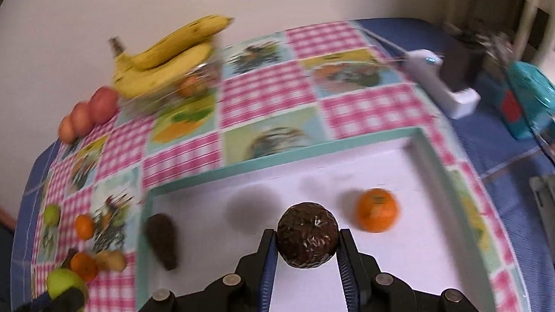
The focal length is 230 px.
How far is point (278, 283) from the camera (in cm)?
18.1
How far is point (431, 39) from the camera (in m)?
0.355
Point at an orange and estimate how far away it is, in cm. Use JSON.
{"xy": [376, 205], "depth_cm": 17.2}
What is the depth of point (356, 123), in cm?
25.1
